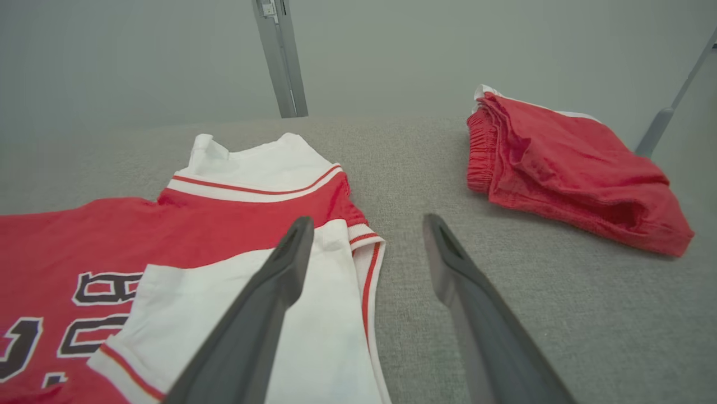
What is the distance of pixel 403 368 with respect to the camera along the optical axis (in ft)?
0.478

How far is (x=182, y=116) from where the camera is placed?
0.728 m

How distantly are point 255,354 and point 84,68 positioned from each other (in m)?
0.940

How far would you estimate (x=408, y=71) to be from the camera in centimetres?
66.6

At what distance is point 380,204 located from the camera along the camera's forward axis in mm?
236

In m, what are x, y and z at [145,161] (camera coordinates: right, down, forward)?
(-0.252, -0.047, 0.325)

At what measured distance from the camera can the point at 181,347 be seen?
15.1cm

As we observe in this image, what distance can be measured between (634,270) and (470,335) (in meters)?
0.199

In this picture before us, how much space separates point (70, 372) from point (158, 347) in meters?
0.052

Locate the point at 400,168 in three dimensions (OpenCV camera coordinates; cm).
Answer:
(4.3, -3.2, 27.7)

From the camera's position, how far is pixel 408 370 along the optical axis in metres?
0.145

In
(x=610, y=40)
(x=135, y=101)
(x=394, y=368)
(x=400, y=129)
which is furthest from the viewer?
(x=135, y=101)

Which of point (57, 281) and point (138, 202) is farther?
point (138, 202)

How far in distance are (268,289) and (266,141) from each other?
29.5cm

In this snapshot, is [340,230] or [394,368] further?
[340,230]

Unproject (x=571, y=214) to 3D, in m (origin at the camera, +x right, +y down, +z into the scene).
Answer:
(0.157, 0.010, 0.199)

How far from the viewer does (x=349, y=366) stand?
14.1cm

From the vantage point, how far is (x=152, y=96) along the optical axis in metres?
0.694

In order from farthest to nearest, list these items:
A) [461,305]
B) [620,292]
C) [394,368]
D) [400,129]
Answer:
[400,129] → [620,292] → [394,368] → [461,305]

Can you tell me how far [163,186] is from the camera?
27.6 centimetres

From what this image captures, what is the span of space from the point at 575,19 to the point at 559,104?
193 millimetres

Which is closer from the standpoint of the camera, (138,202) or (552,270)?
(552,270)

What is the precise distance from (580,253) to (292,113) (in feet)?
2.241
